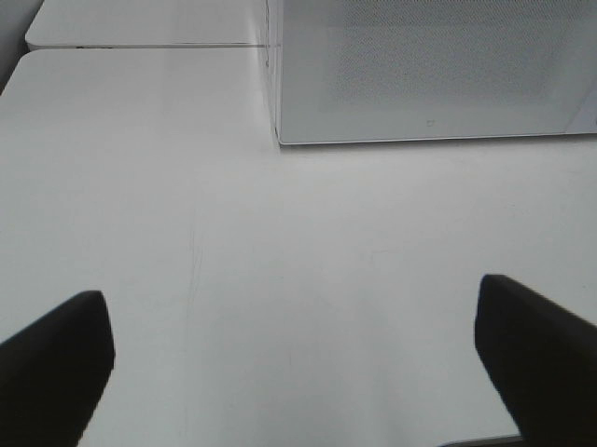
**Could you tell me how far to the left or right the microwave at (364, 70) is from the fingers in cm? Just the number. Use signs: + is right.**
7.3

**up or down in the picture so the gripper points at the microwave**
up

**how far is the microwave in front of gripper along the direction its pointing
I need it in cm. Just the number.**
38.0

